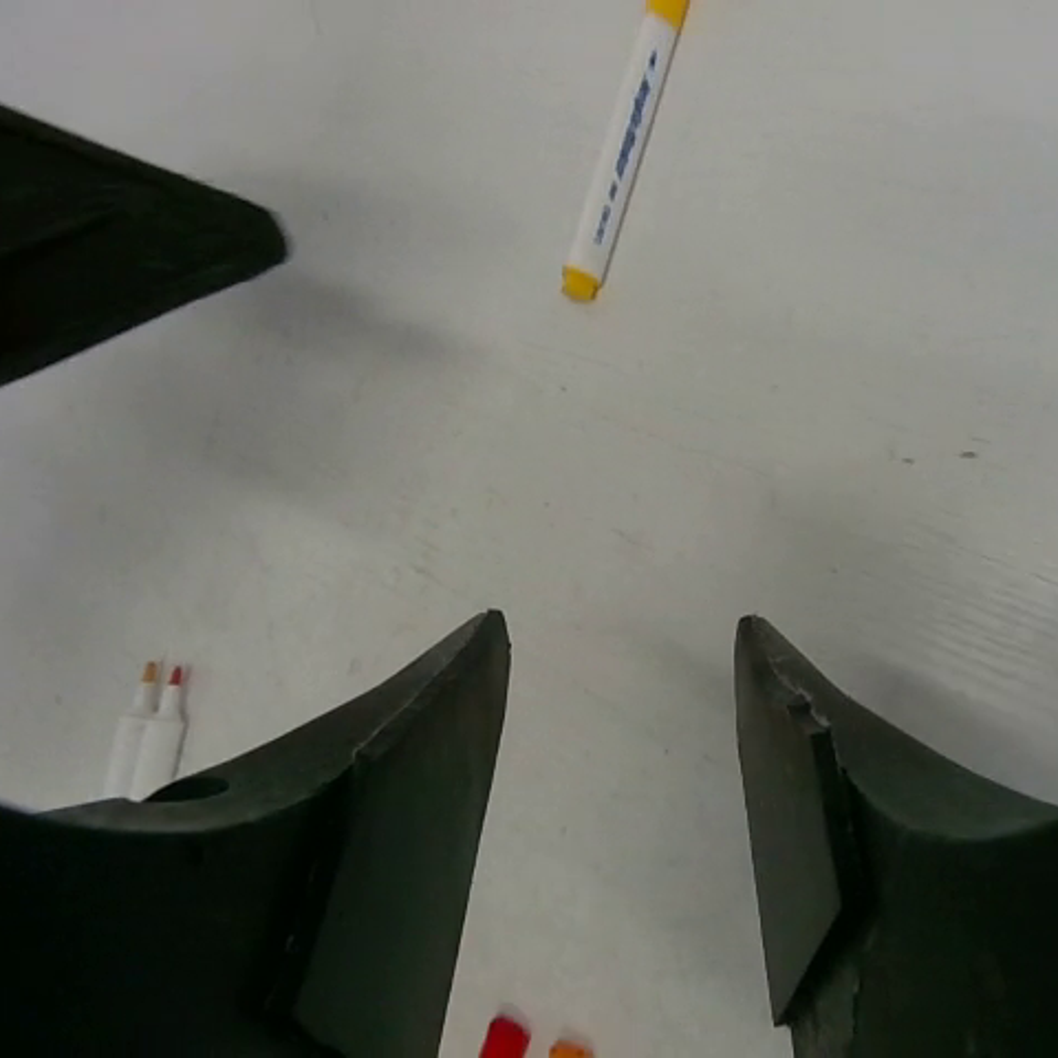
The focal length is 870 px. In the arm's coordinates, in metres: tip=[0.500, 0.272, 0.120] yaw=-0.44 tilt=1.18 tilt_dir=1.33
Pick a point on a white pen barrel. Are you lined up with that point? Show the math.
White pen barrel: at (633, 120)
Going straight down, the gripper lands at: (784, 683)
Gap right in the image ≈ -0.042 m
Gap up in the image ≈ 0.184 m
Image right, in the arm's axes = (cos(yaw), sin(yaw)) = (cos(-0.44), sin(-0.44)) = (0.905, -0.426)
Image up, in the arm's axes = (-sin(yaw), cos(yaw)) = (0.426, 0.905)
Move = gap right × image right + gap up × image up = -0.042 × (0.905, -0.426) + 0.184 × (0.426, 0.905) = (0.040, 0.184) m
Goal = tip + move = (0.500, 0.272) + (0.040, 0.184) = (0.540, 0.456) m
Distance to move = √(0.040² + 0.184²) = 0.188 m
Lined up (within 0.02 m)? 0.188 ≥ 0.02, so no
